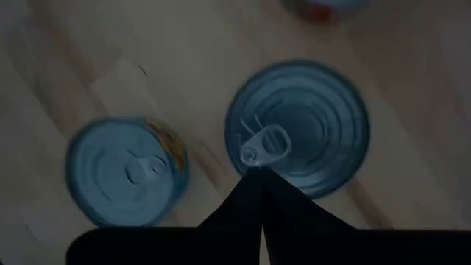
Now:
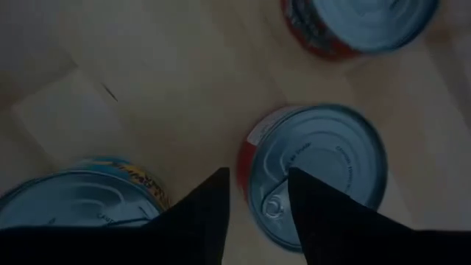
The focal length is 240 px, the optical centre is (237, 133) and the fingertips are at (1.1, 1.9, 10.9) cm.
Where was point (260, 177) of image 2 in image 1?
[237, 128]
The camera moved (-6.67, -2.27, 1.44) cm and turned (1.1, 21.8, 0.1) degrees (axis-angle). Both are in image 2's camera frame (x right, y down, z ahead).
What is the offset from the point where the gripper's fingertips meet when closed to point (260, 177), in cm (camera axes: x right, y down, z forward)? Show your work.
In image 1: (237, 128)
Lens distortion: small
Corrected for the turn = (237, 128) rotated by (-1.1, -21.8, -0.1) degrees = (141, 133)
Parallax in x = 141 - 260 = -119 px
Pixels from centre = 141 - 237 = -96 px
Depth = (focal length × move right - pixels from centre × move ahead) / parallax = (240 × (-6.67) - (-96) × 1.44) / (-119) = (-1600.8 - (-138.24)) / (-119) = -1462.56 / (-119) = 12.3 cm
Right of the camera = (x - centre x) × depth / focal length = (260 - 237) × 12.3 / 240 = 1.2 cm
Down from the camera = (y - centre y) × depth / focal length = (177 - 133) × 12.3 / 240 = 2.3 cm
From the fingertips = (right, down, depth) - fingertips = (1.2, 2.3, 12.3) - (1.1, 1.9, 10.9) = (0.1, 0.4, 1.4) cm
Between the fingers? maybe
